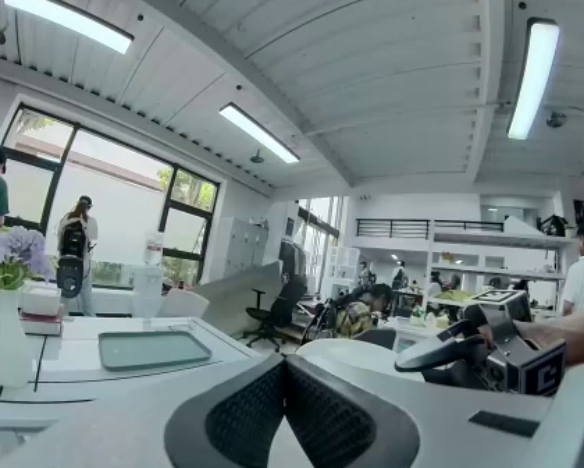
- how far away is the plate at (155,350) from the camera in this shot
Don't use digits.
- fifty-four centimetres
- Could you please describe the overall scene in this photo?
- This is a bright indoor workspace with a white ceiling, long ceiling lights and large windows on the left. Several people are around the room, along with white tables, shelves and a black office chair. A tray rests on the table at the left, and dark gripper fingers are visible at the bottom.
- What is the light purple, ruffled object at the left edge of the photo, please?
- A bunch of flowers
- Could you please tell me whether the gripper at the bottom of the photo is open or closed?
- The gripper looks closed, with its finger tips meeting.
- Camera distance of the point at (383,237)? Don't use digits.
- six hundred twenty-eight centimetres
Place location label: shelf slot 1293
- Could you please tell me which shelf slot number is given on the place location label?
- Shelf slot 1293
